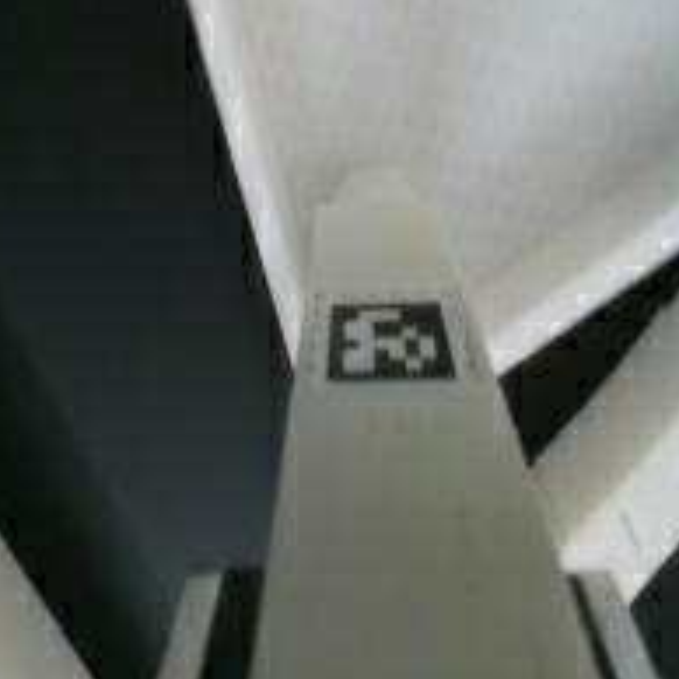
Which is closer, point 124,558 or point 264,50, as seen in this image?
point 264,50

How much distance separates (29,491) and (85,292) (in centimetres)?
4.6

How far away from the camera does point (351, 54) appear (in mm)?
162

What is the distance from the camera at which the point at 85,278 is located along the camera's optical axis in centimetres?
17.7

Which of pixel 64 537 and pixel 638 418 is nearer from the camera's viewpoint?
pixel 638 418

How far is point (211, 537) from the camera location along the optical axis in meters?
0.194

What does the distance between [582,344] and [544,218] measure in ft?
0.095

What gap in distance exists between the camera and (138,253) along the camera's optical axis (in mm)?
175

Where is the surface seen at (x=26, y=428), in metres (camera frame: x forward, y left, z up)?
(0.187, 0.103, -0.016)

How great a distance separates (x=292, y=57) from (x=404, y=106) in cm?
3.4

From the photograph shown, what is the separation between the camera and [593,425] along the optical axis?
0.173m

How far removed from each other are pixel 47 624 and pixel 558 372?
17.7 centimetres

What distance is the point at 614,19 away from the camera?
0.159 m

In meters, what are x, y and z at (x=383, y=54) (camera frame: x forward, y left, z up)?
(0.162, -0.013, 0.047)

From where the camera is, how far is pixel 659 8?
6.22 inches

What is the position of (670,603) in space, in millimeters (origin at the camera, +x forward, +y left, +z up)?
(196, -119, -53)

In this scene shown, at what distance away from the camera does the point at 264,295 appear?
177 millimetres

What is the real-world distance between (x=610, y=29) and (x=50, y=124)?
167mm

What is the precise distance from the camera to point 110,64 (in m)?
0.165

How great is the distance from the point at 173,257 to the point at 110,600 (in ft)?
0.248
